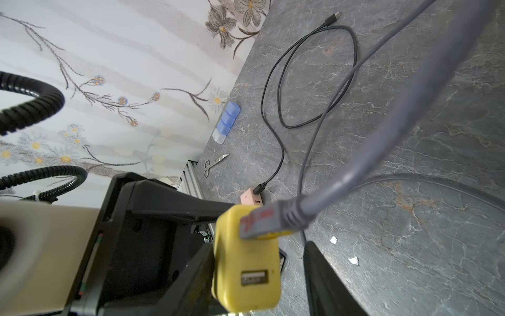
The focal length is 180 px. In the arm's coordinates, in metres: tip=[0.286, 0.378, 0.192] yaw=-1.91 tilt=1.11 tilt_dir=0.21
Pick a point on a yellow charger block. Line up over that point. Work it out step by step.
Yellow charger block: at (246, 282)
Spot straight below the gripper: (257, 255)
Error right in the picture: about 0.002 m
Error up in the picture: about -0.010 m
Picture right, in the arm's axes = (cos(yaw), sin(yaw)) = (cos(-1.91), sin(-1.91)) = (-0.333, -0.943)
Picture up, in the arm's axes = (-sin(yaw), cos(yaw)) = (0.943, -0.333)
Move = error right * picture right + error up * picture up = 0.002 * (-0.333, -0.943) + (-0.010) * (0.943, -0.333) = (-0.010, 0.001) m
Goal = tip + move = (0.286, 0.378) + (-0.010, 0.001) = (0.276, 0.379) m
Length of the move = sqrt((-0.010)^2 + 0.001^2) = 0.010 m
Lined up before moving (within 0.02 m)? 0.010 < 0.02, so yes
